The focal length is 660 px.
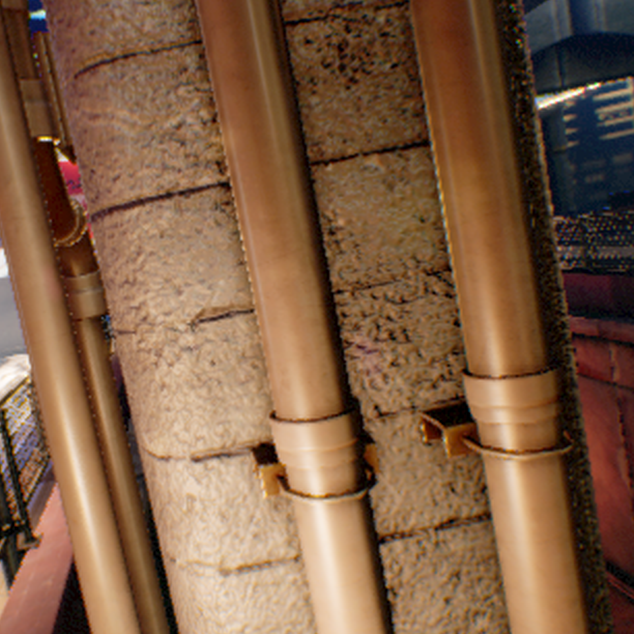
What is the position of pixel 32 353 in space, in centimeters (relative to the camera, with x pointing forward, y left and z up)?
(227, 104, -13)

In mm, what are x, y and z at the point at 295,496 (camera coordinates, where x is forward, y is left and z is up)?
(1736, 69, -463)

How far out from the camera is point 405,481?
7.13ft

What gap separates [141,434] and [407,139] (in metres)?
1.25

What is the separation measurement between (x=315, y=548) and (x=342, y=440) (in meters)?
0.31

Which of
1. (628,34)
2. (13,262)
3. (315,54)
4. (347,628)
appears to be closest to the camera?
(347,628)

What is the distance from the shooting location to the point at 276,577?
210 centimetres

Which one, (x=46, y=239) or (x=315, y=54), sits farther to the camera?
(x=46, y=239)

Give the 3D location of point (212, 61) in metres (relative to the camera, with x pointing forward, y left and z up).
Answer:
(1.60, 0.26, 0.63)

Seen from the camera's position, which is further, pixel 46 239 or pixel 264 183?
pixel 46 239

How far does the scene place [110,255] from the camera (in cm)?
201

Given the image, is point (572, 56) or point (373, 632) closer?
point (373, 632)

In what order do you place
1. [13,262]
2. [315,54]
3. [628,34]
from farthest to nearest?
1. [628,34]
2. [13,262]
3. [315,54]

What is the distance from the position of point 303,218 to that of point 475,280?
0.48 m

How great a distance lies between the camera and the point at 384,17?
6.61 ft

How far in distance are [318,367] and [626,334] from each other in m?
14.0

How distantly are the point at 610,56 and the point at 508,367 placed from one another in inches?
1149

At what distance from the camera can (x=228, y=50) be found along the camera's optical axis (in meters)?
1.57

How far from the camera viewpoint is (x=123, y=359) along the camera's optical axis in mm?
2154

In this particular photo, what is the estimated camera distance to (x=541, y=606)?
6.25 ft

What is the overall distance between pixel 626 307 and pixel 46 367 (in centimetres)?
1440

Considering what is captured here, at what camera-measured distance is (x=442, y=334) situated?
215 centimetres

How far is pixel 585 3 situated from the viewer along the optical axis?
83.4 feet
